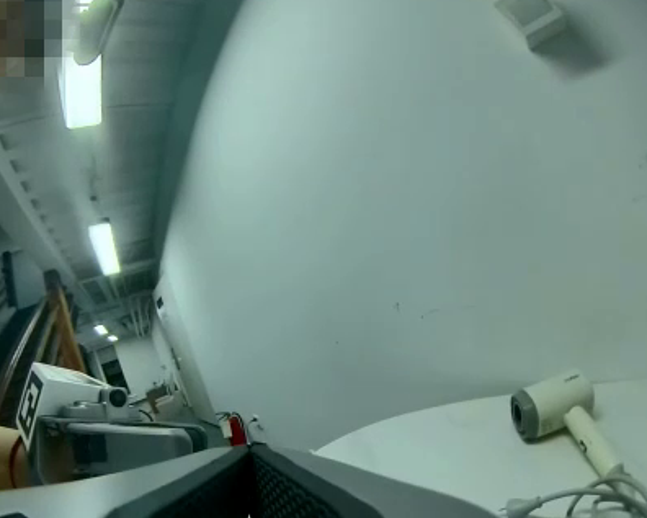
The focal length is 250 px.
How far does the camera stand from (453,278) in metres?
0.514

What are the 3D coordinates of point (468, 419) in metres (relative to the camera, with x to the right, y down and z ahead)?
(0.279, 0.265, 0.377)

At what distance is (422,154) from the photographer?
52.0 centimetres

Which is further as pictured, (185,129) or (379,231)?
(185,129)

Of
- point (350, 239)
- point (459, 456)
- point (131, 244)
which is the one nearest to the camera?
point (459, 456)

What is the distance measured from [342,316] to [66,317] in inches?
103.28

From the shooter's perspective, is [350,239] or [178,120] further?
[178,120]

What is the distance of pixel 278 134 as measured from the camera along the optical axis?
2.608 ft

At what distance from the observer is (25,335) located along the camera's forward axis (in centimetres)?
71.5

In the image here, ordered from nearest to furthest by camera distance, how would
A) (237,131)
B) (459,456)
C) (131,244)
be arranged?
1. (459,456)
2. (237,131)
3. (131,244)

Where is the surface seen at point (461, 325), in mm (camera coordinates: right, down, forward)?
(297, 127, 505)

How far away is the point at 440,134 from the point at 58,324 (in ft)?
9.607

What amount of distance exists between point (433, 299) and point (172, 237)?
203.0 centimetres

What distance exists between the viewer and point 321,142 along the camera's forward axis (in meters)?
0.689

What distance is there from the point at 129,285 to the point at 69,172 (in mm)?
2095

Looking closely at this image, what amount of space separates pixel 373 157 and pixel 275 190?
15.08 inches

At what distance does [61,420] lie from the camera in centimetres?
8.3

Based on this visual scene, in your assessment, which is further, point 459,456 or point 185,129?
point 185,129

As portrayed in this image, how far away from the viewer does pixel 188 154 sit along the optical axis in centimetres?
131.5

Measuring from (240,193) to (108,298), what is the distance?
3327 mm

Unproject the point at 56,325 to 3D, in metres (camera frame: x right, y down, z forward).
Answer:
(-2.381, 0.483, 1.327)

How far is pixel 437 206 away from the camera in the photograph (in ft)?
1.704

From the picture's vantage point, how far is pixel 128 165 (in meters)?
1.540
